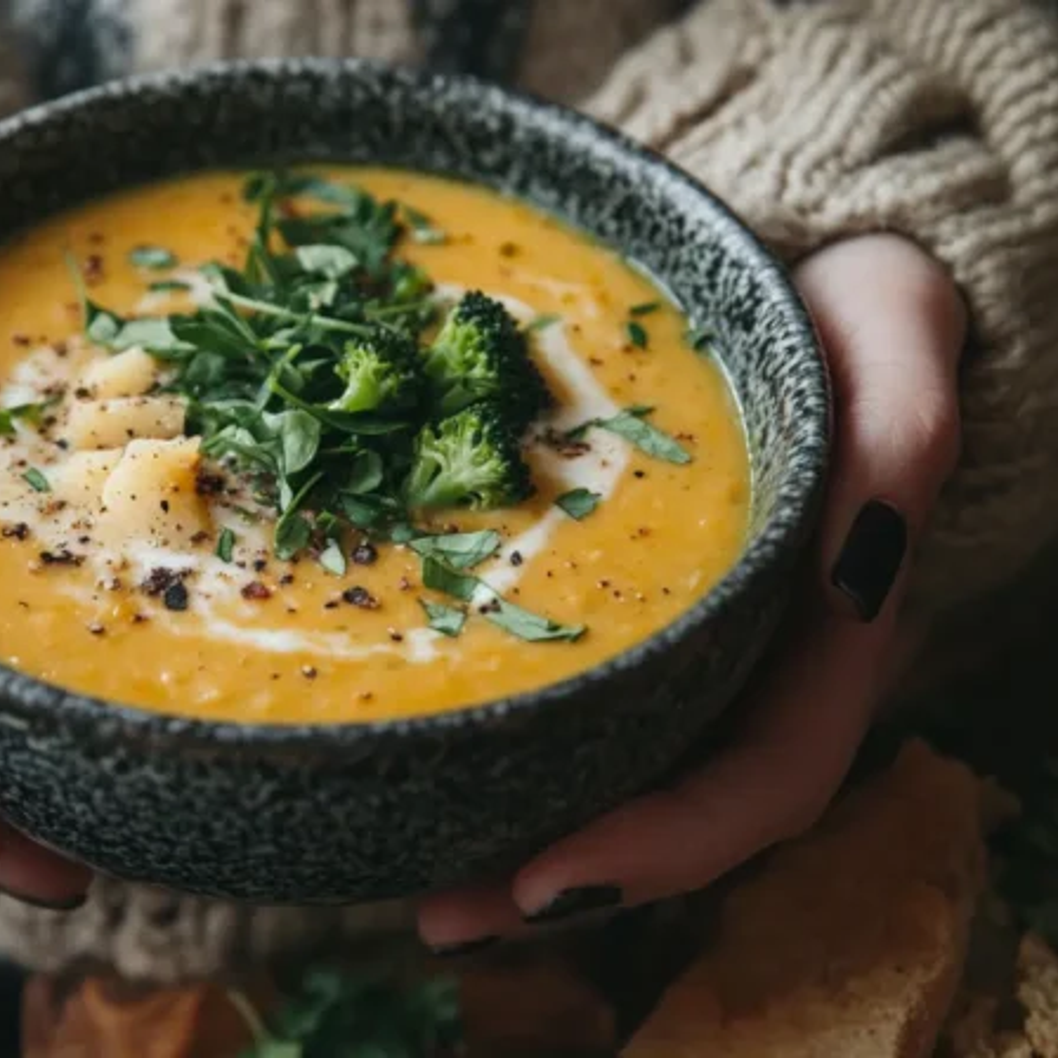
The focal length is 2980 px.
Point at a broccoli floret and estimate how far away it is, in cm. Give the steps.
Position in the image: (468, 464)
Opposite edges: (407, 475), (523, 452)
Span in pixels = sqrt((523 - 407)**2 + (475 - 452)**2) = 118 px
Actual span ~ 1.9 cm
Distance from the camera = focal length * actual span / span in pixels = 2980 * 1.9 / 118 = 48.0 cm
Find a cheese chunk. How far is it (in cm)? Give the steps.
Position in the image: (121, 421)
Opposite edges: (64, 428), (180, 414)
Span in pixels = sqrt((180 - 64)**2 + (428 - 414)**2) = 117 px
Actual span ~ 1.9 cm
Distance from the camera = focal length * actual span / span in pixels = 2980 * 1.9 / 117 = 48.4 cm
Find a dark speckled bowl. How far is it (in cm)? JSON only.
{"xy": [301, 771], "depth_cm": 41.3}
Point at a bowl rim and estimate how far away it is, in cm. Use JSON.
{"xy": [237, 730], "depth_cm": 41.1}
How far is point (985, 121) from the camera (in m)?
0.544
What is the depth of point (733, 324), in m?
0.492
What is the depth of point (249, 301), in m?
0.504
